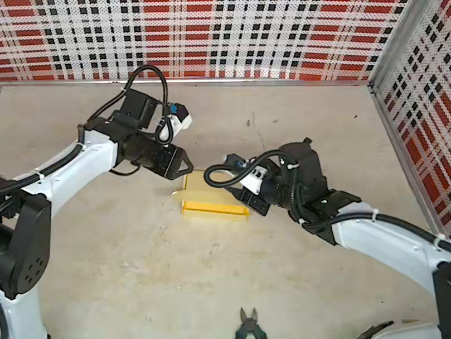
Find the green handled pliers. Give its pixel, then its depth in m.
(248, 324), 0.803 m
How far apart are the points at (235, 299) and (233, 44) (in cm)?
69.4
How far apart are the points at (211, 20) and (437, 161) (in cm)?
67.4
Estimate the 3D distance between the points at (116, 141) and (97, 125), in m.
0.053
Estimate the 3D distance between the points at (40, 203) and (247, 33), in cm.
85.3
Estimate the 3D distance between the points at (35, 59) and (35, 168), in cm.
75.5
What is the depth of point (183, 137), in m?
0.832
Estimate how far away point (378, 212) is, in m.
0.574
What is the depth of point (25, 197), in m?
0.514
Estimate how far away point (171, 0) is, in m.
1.071
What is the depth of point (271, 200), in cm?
75.8
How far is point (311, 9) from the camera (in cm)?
109.1
